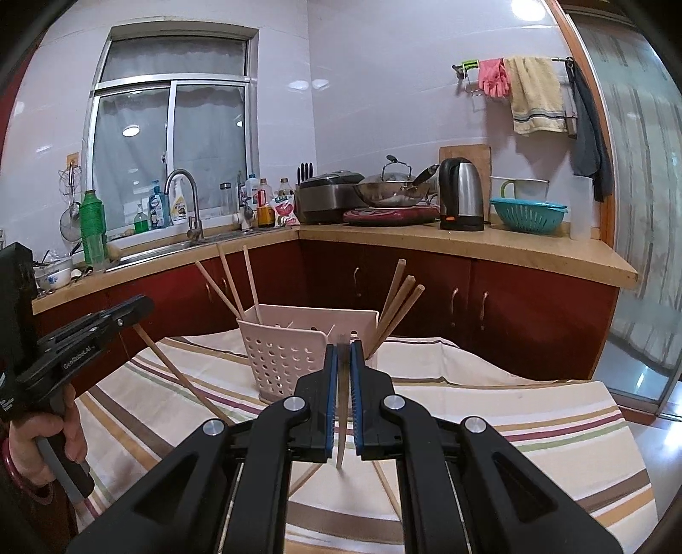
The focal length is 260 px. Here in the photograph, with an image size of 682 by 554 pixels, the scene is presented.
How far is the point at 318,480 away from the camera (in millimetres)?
241

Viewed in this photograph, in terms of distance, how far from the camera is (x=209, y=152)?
1368 millimetres

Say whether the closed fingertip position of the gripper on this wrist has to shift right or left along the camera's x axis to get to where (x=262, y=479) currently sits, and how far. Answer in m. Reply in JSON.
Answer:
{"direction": "left", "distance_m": 0.019}

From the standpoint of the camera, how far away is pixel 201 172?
136.2 centimetres

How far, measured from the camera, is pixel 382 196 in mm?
952

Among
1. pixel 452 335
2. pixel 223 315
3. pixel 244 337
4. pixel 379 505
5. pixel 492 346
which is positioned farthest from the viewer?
pixel 223 315

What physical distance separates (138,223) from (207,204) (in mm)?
489

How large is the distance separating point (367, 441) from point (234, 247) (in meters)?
0.927

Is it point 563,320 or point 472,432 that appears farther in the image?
point 563,320

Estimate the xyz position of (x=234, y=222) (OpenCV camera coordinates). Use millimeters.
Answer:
(-611, -366, 1361)

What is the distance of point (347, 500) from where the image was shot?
0.212 m

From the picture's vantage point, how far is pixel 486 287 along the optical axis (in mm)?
554

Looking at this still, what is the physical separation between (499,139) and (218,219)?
1472mm

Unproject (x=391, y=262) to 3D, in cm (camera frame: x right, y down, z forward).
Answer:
(14.3, -7.2, 75.3)

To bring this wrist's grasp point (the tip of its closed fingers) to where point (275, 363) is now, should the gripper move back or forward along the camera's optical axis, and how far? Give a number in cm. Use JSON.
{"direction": "forward", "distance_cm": 20.8}

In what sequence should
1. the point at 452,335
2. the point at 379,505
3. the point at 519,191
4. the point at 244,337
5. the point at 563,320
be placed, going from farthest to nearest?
1. the point at 519,191
2. the point at 452,335
3. the point at 563,320
4. the point at 244,337
5. the point at 379,505

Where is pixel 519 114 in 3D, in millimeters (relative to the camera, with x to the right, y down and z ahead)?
(691, -673, 673)

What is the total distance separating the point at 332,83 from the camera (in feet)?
4.522

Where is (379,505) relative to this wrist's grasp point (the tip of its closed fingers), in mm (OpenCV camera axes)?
(38, 193, 73)

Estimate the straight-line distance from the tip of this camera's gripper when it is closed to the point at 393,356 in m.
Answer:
0.396

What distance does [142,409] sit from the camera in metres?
0.326

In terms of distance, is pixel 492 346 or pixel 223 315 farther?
pixel 223 315

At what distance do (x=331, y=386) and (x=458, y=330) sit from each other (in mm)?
636

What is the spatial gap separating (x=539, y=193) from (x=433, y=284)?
53.6cm

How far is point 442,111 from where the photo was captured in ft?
3.189

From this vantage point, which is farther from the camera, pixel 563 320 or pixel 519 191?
pixel 519 191

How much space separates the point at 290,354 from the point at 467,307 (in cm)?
47.7
